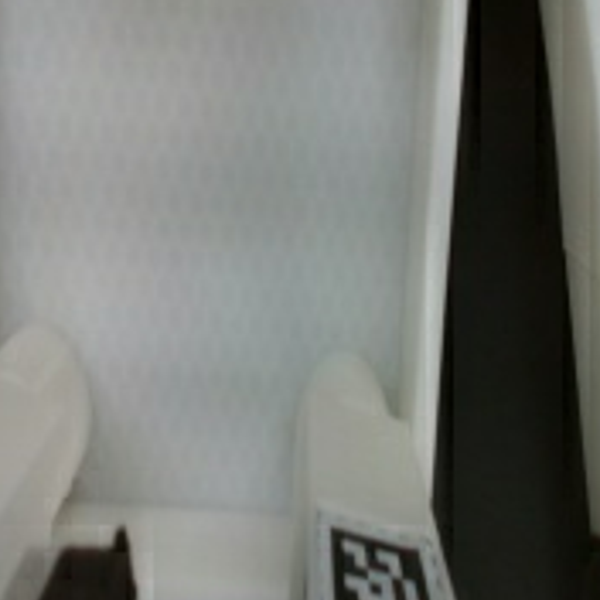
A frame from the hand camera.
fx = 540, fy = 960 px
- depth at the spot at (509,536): 19.7 cm
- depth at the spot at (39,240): 18.1 cm
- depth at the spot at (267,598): 17.0 cm
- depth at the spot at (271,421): 19.0 cm
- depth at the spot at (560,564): 19.9 cm
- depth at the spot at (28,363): 17.3 cm
